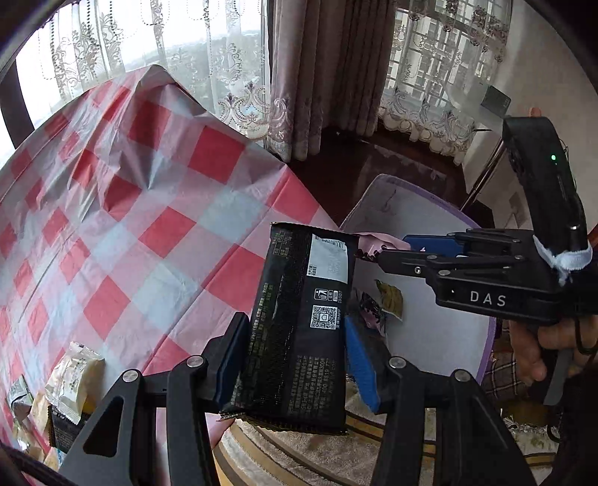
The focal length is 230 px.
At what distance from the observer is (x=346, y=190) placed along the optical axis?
50.29 inches

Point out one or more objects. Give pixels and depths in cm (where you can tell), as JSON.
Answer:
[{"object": "pink-and-black wrapper", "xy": [370, 310]}, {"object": "black snack packet", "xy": [299, 322], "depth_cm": 11.4}, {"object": "red-and-white checked cloth", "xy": [131, 224], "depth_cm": 23.5}, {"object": "purple-rimmed white box", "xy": [430, 337]}]

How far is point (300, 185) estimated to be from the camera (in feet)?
0.814

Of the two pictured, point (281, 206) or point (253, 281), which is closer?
point (253, 281)

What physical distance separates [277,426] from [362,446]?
6.3 centimetres

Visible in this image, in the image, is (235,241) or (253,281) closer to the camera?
(253,281)

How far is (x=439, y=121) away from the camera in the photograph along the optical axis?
1129mm

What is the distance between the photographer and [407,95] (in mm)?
1125

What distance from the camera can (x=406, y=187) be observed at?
350mm

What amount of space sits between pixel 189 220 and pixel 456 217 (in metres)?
0.415

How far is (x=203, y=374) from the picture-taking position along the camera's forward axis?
0.070 meters

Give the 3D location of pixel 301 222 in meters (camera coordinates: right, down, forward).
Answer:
(0.007, -0.038, 0.243)

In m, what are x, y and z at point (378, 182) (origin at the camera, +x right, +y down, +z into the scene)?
(0.138, -0.126, 0.352)

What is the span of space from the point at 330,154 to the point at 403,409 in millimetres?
1617

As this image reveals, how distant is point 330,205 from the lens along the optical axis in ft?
3.942

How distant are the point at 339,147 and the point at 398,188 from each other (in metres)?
1.360

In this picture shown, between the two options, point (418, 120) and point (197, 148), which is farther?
point (418, 120)

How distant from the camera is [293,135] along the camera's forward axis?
1.026 meters
